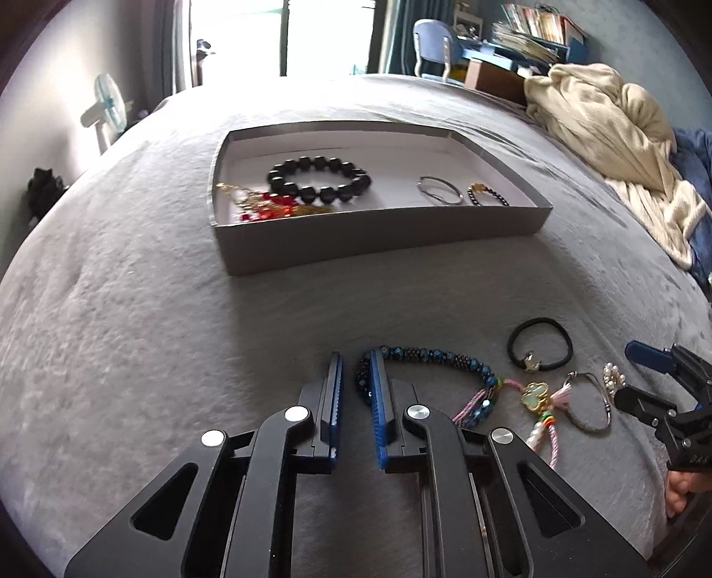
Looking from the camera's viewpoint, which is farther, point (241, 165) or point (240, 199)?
point (241, 165)

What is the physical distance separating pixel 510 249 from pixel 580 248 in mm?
126

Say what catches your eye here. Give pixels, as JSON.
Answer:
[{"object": "blue beaded bracelet", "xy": [438, 358]}]

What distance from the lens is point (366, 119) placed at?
0.404m

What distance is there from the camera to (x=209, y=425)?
0.095m

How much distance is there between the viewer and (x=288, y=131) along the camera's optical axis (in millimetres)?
257

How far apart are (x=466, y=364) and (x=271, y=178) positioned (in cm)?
20.3

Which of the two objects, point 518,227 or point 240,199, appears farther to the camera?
point 518,227

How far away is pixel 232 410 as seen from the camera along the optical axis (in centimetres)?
10.2

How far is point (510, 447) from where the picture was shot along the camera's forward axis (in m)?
0.060

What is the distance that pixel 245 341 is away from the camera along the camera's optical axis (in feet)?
0.414

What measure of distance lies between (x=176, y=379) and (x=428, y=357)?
0.408 feet

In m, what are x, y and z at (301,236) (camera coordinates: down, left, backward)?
(-0.031, 0.030, -0.146)

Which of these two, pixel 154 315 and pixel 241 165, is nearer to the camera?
pixel 154 315

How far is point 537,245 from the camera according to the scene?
8.62 inches

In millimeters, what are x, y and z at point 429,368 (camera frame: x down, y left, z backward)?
(37, -36, -128)

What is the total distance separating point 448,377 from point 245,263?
12.5 centimetres

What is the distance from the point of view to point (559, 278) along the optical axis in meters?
0.192
